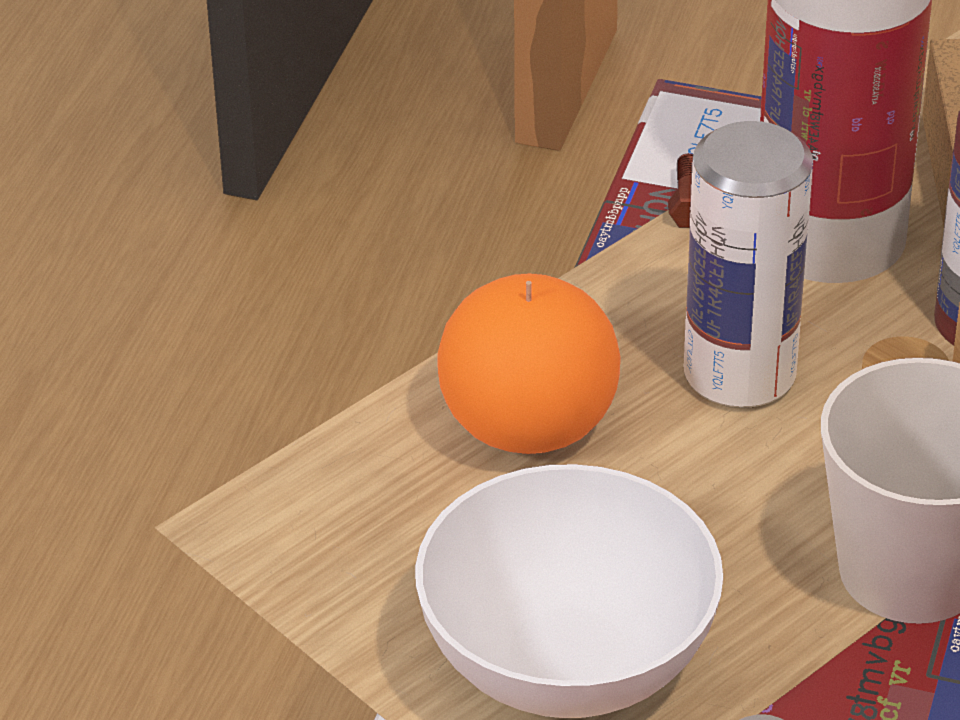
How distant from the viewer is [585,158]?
298.3 centimetres

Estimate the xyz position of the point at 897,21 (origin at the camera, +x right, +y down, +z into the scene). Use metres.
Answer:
(0.191, -0.154, 1.385)

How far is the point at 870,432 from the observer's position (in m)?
1.325

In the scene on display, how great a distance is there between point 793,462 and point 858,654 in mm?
120

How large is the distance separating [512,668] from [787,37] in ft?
1.077

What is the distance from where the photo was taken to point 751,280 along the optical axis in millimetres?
1360

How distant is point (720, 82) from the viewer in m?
3.073

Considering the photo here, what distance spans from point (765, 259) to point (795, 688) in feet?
0.641

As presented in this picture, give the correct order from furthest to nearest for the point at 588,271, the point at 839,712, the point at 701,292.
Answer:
the point at 588,271 > the point at 701,292 > the point at 839,712

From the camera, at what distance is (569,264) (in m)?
2.863

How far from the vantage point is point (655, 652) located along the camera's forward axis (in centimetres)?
129.2

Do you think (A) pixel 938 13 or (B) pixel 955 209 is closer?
(B) pixel 955 209

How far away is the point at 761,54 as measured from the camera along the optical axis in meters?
3.108

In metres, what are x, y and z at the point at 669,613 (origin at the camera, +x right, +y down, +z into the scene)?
(0.081, 0.109, 1.299)

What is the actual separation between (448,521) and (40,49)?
6.321ft

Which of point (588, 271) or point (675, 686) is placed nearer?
point (675, 686)

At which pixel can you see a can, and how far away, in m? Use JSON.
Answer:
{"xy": [746, 263], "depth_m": 1.353}

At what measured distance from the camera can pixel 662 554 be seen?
4.293 ft
